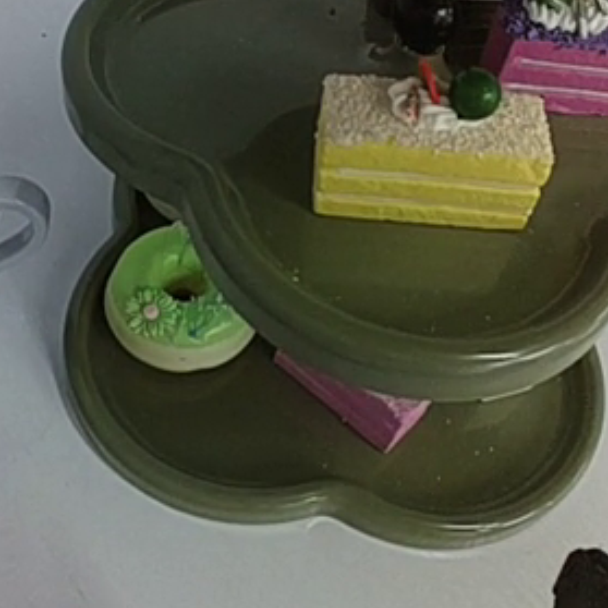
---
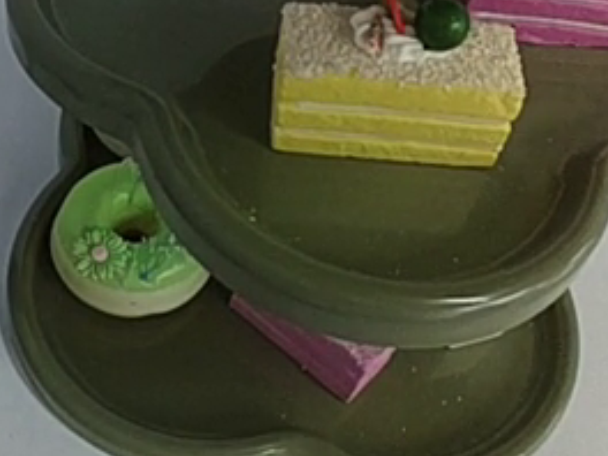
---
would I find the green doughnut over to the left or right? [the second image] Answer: left
